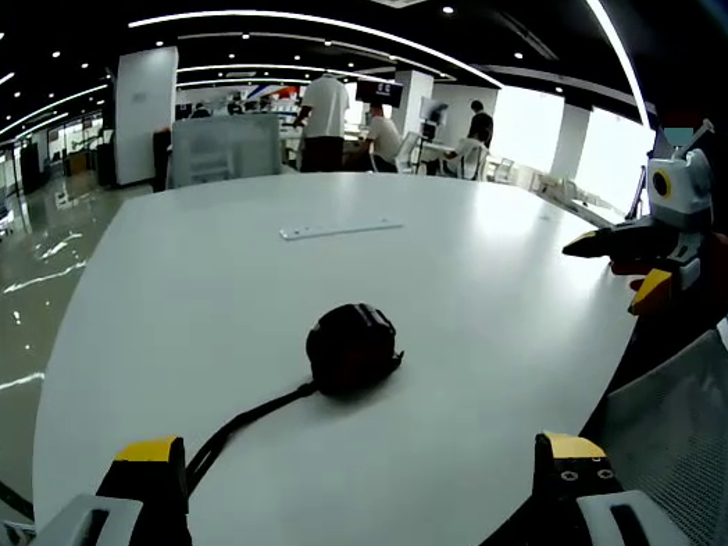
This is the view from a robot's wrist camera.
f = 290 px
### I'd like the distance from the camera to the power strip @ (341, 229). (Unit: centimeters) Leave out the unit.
64.5

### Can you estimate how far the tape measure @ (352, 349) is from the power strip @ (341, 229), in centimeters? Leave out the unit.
42.2

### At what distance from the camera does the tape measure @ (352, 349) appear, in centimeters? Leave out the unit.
25.8

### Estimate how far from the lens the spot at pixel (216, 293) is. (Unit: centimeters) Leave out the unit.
39.4

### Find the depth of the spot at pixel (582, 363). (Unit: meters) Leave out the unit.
0.348

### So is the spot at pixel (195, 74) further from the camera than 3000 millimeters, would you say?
yes

